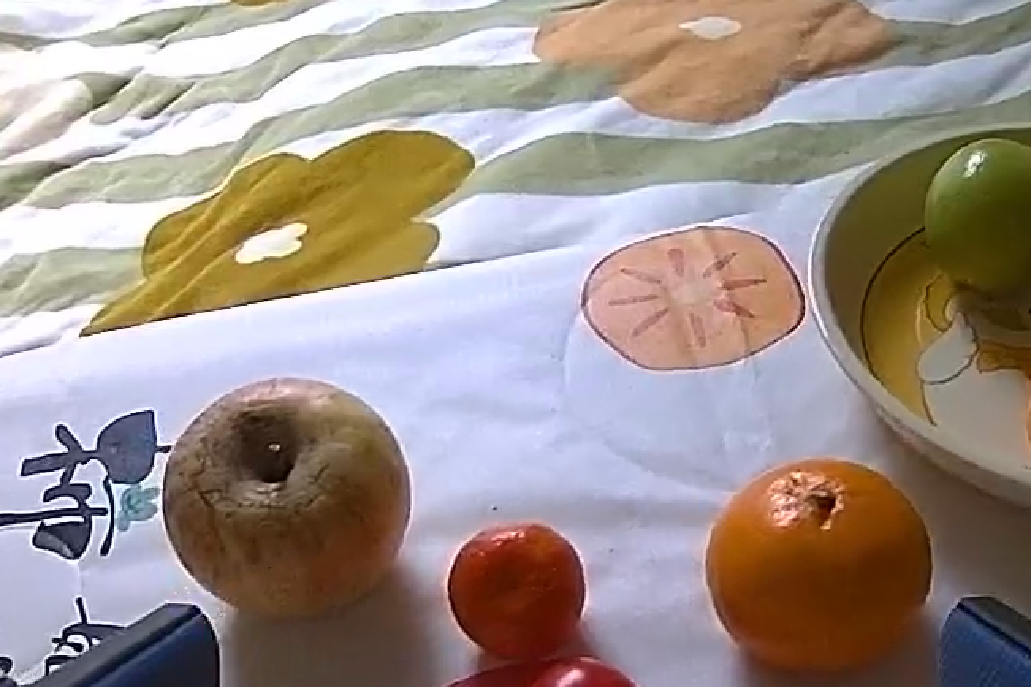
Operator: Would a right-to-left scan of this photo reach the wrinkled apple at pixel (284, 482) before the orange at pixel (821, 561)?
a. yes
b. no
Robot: b
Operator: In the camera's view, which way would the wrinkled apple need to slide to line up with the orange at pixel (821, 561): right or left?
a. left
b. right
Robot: b
